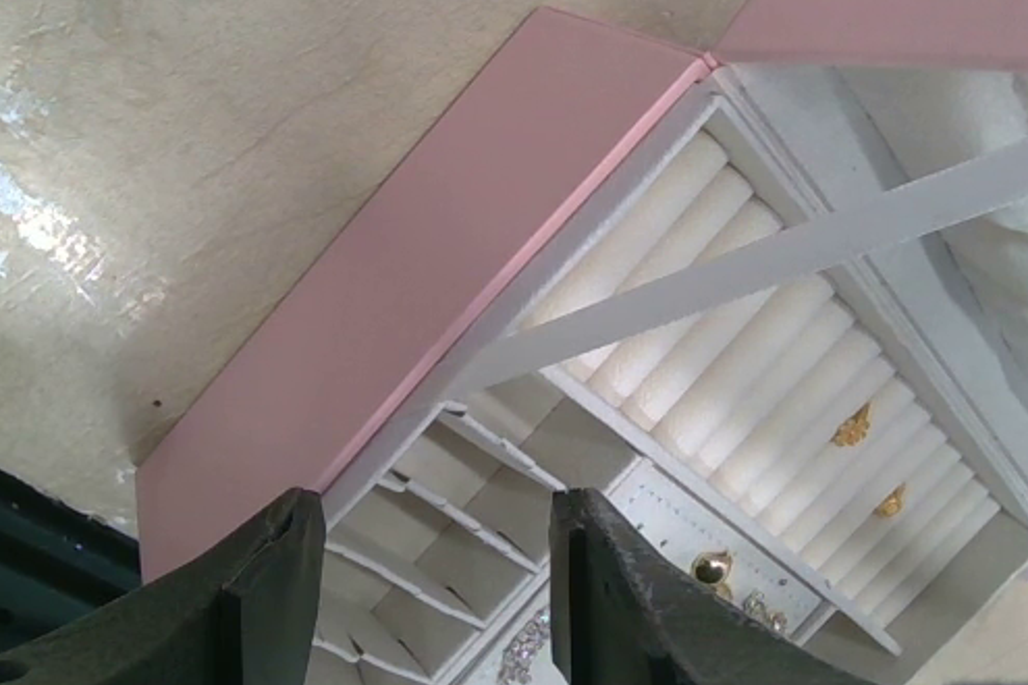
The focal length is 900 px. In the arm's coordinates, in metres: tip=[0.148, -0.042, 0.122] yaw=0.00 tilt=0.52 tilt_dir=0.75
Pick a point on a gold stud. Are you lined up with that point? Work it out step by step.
Gold stud: at (852, 430)
Going straight down, the gripper lands at: (370, 377)
Offset right in the picture ~ 0.137 m
Offset up in the picture ~ -0.045 m
Picture right, in the arm's axes = (cos(yaw), sin(yaw)) = (cos(0.00), sin(0.00)) = (1.000, 0.000)
Picture up, in the arm's axes = (-sin(yaw), cos(yaw)) = (0.000, 1.000)
Move = offset right * picture right + offset up * picture up = 0.137 * (1.000, 0.000) + (-0.045) * (0.000, 1.000) = (0.137, -0.045) m
New position = tip + move = (0.148, -0.042) + (0.137, -0.045) = (0.285, -0.087) m
Distance to move = sqrt(0.137**2 + (-0.045)**2) = 0.144 m
Lined up (within 0.02 m)? 0.144 >= 0.02, so no
